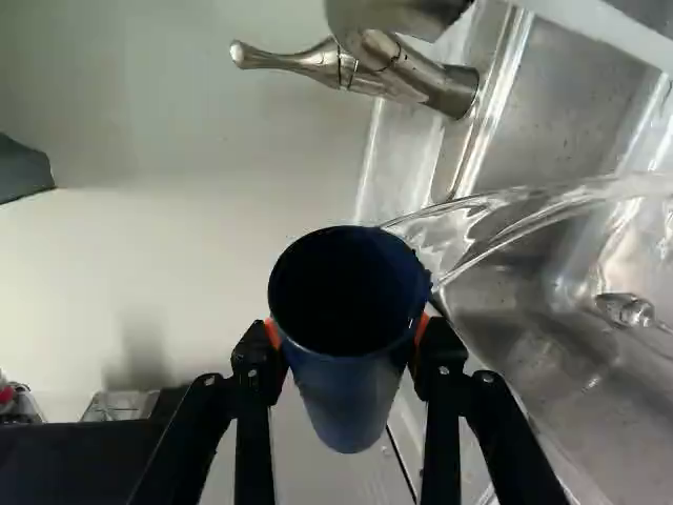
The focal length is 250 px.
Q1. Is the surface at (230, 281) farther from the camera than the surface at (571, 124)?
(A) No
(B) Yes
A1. (B) Yes

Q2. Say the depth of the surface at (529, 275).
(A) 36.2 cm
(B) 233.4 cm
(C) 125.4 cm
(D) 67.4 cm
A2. (A) 36.2 cm

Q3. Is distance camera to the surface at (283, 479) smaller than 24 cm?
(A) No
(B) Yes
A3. (A) No

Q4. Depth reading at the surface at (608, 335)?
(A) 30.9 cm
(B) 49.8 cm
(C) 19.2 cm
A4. (A) 30.9 cm

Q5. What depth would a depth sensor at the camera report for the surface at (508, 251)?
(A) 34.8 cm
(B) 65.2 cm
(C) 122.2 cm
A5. (A) 34.8 cm

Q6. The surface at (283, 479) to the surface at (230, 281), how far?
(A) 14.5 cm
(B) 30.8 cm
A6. (B) 30.8 cm

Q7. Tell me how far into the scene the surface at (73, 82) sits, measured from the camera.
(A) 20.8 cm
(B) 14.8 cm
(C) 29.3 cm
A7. (C) 29.3 cm

